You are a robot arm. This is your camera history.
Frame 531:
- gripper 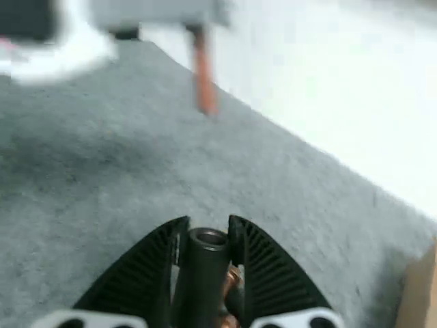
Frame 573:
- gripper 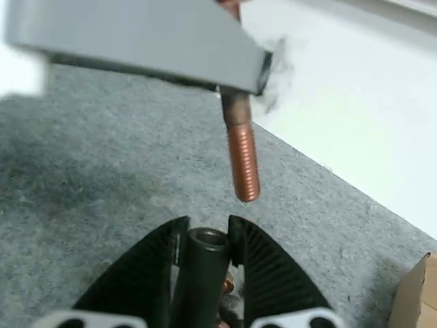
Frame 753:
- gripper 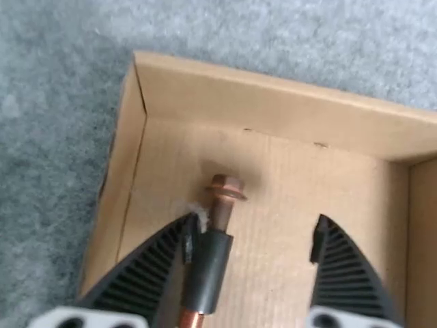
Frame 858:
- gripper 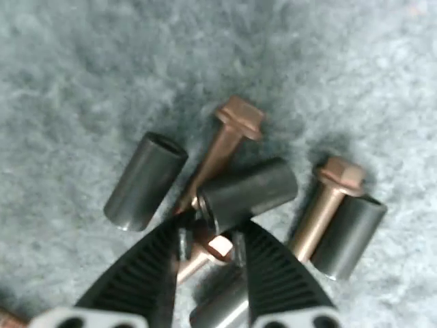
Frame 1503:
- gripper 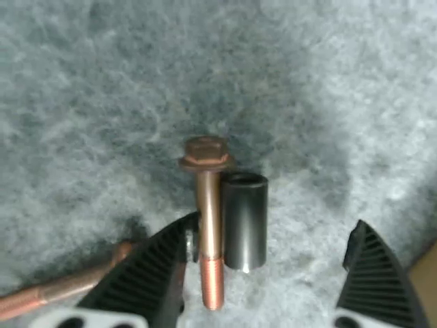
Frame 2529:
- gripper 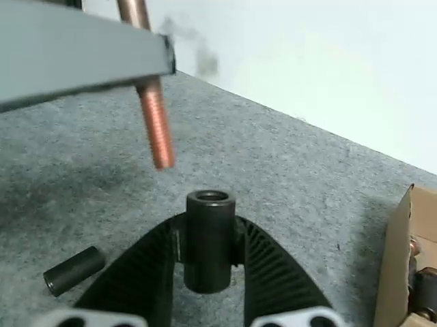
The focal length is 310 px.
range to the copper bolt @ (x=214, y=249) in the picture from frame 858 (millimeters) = 135
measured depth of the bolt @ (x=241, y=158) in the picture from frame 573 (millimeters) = 107
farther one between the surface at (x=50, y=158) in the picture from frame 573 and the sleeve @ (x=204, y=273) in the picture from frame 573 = surface at (x=50, y=158) in the picture from frame 573
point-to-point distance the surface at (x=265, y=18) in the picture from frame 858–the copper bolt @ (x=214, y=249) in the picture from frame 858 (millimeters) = 96
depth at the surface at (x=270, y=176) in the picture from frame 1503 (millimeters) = 126
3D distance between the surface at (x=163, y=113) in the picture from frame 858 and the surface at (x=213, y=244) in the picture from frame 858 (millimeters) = 60
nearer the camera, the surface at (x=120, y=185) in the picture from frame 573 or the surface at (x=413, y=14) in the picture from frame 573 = surface at (x=120, y=185) in the picture from frame 573
